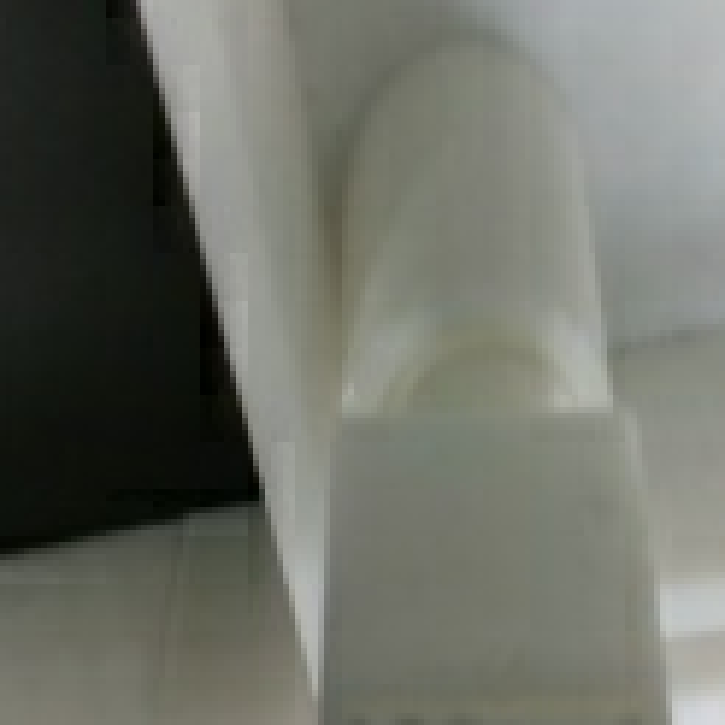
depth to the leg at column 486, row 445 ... 3.3 inches
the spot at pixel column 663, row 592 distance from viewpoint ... 5.1 inches
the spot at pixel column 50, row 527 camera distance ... 6.6 inches
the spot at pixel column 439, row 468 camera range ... 3.3 inches
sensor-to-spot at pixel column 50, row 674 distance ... 6.2 inches
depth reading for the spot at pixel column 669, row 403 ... 5.5 inches
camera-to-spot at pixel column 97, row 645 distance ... 6.2 inches
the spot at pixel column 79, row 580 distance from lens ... 6.4 inches
